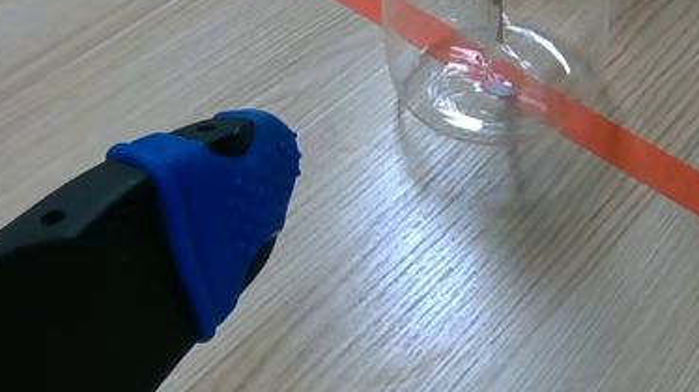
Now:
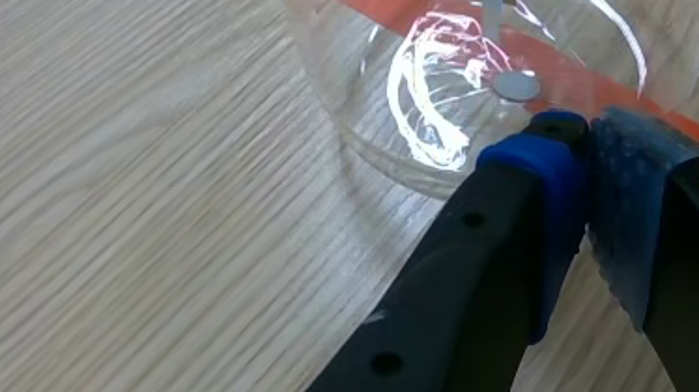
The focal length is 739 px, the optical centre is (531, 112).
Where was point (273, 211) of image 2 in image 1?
[360, 143]
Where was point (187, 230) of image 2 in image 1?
[312, 149]
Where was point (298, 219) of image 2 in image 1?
[373, 147]
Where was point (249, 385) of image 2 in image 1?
[346, 223]
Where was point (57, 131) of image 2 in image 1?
[234, 95]
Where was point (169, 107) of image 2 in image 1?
[299, 86]
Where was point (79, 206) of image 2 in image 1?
hidden
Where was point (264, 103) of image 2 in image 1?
[355, 88]
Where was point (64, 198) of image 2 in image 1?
hidden
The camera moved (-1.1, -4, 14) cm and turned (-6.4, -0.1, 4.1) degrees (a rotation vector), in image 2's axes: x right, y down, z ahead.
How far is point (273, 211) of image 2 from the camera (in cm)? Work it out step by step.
Same point in image 1: (360, 143)
Lens distortion: small
Without the rotation = (360, 143) rotated by (6.4, 0.1, -4.1) degrees = (361, 73)
Parallax in y = 73 - 211 = -138 px
Pixels from centre = 73 - 112 = -39 px
Depth = (focal length · move down - pixels from centre · move ahead) / parallax = (739 · (-4) - (-39) · 14) / (-138) = (-2956 - (-546)) / (-138) = -2410 / (-138) = 17.5 cm
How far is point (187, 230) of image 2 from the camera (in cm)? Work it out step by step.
Same point in image 1: (312, 149)
Lens distortion: small
Without the rotation = (312, 149) rotated by (6.4, 0.1, -4.1) degrees = (314, 82)
Parallax in y = 82 - 230 = -148 px
Pixels from centre = 82 - 112 = -30 px
Depth = (focal length · move down - pixels from centre · move ahead) / parallax = (739 · (-4) - (-30) · 14) / (-148) = (-2956 - (-420)) / (-148) = -2536 / (-148) = 17.1 cm
